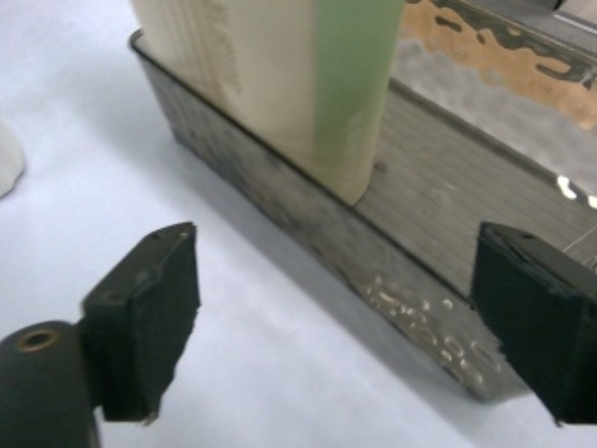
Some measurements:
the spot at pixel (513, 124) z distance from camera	10.1 in.
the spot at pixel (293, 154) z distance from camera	7.3 in.
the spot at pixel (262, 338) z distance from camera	8.4 in.
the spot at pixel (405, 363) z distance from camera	8.0 in.
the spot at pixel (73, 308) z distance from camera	8.9 in.
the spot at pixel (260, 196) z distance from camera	9.1 in.
